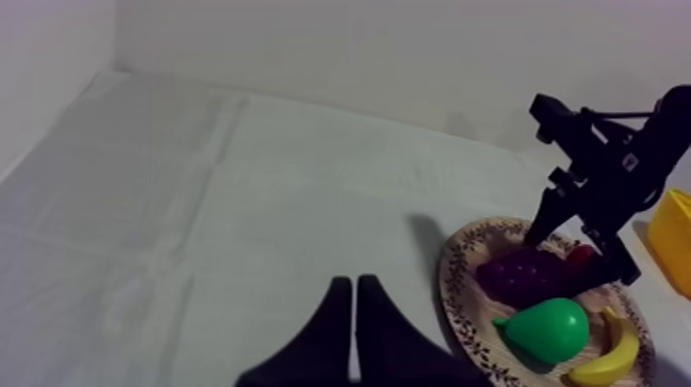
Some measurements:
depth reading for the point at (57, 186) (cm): 36
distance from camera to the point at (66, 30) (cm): 42
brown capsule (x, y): not visible
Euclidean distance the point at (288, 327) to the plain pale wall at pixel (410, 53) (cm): 51
